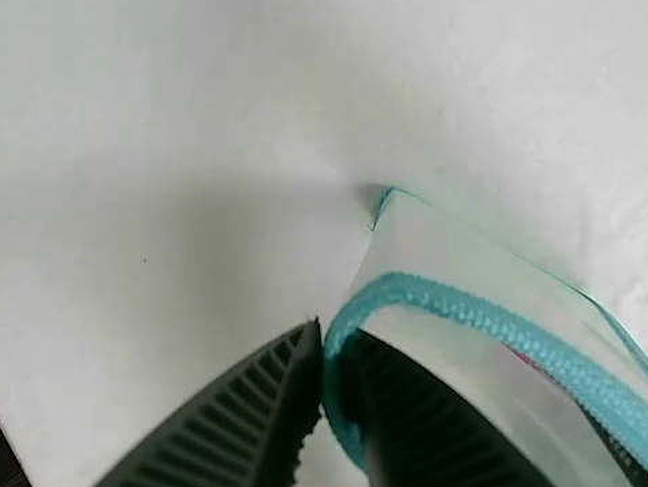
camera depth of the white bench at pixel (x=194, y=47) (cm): 31.5
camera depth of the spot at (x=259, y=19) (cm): 31.7
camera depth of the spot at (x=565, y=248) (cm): 30.4
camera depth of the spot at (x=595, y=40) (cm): 32.1
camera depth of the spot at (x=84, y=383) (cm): 30.4
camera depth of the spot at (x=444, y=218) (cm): 30.0
